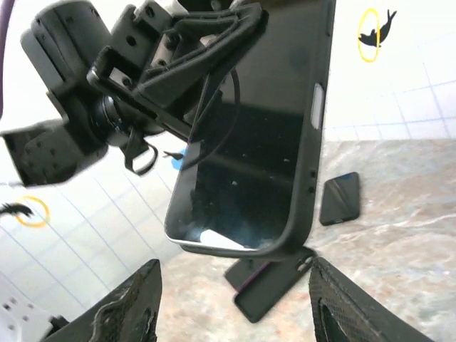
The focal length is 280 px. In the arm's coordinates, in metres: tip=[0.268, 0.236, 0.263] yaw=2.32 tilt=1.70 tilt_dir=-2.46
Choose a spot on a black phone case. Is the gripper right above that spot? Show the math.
Black phone case: at (258, 296)
Where the gripper would land: (236, 273)
Gap right in the picture ≈ -0.101 m (measured in the arm's xy plane; from this camera angle, the point appears right of the landing spot)
Gap up in the picture ≈ 0.280 m (measured in the arm's xy plane; from this camera angle, the point appears below the landing spot)
Picture right, in the arm's axes = (cos(yaw), sin(yaw)) = (cos(2.32), sin(2.32)) = (-0.681, 0.732)
Picture up, in the arm's axes = (-sin(yaw), cos(yaw)) = (-0.732, -0.681)
Move = gap right × picture right + gap up × picture up = -0.101 × (-0.681, 0.732) + 0.280 × (-0.732, -0.681) = (-0.136, -0.265) m
New position = tip + move = (0.268, 0.236) + (-0.136, -0.265) = (0.132, -0.029) m
Length of the move = √((-0.136)² + (-0.265)²) = 0.298 m
Lined up (within 0.02 m)? 0.298 ≥ 0.02, so no
